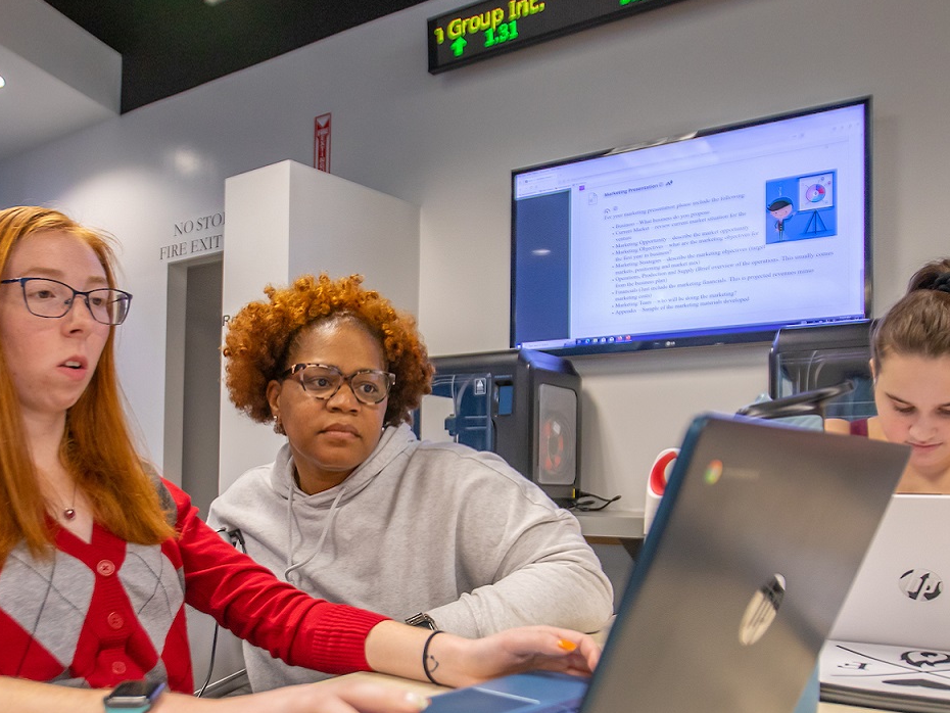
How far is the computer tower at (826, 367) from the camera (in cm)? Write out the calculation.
Endpoints: (768, 375), (871, 374)
Actual size ≈ 28.1 cm
Size in pixels = sqrt((871 - 768)^2 + (375 - 374)^2) = 103 px
Focal length ≈ 870 px
Distance = focal length * actual size / size in pixels = 870 * 28.1 / 103 = 237.3 cm
